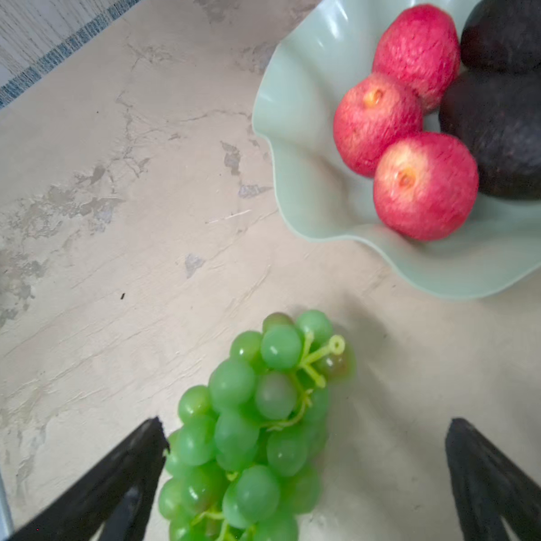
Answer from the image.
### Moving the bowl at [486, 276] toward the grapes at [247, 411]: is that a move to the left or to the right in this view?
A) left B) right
A

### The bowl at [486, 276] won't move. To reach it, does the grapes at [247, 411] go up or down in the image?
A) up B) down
A

